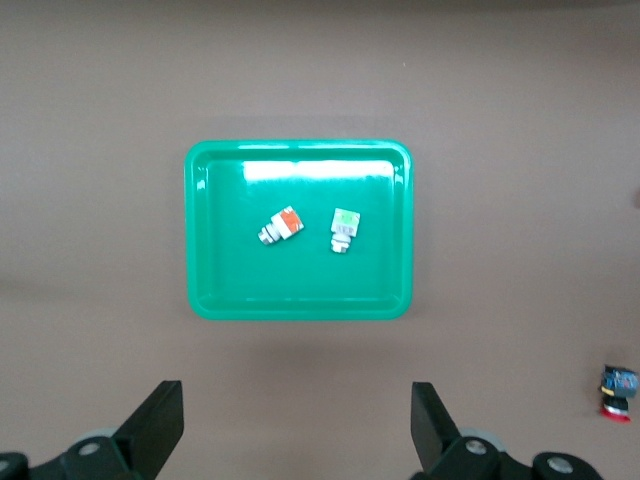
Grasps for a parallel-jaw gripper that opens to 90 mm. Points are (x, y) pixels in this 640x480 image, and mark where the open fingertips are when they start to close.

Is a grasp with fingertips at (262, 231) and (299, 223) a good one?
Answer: No

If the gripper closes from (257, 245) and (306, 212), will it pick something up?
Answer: Yes

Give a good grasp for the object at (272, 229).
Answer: [[270, 211], [291, 243]]

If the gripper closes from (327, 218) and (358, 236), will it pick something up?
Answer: Yes

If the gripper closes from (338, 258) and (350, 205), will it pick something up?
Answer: Yes

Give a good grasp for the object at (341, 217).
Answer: [[324, 227], [361, 235]]

